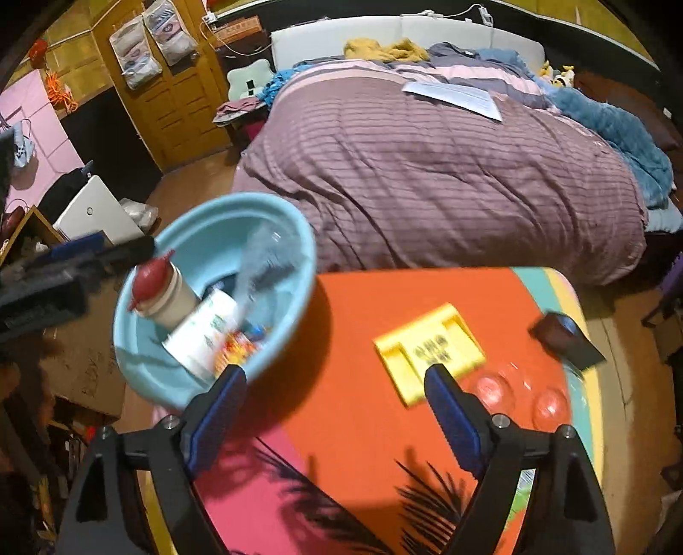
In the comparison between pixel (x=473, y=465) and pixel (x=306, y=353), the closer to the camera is pixel (x=473, y=465).
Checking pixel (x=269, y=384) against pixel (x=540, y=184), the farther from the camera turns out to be pixel (x=540, y=184).
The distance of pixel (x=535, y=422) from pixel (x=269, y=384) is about 30.8 centimetres.
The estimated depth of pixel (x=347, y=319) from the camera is 31.1 centimetres.
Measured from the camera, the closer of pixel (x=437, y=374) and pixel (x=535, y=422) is pixel (x=437, y=374).
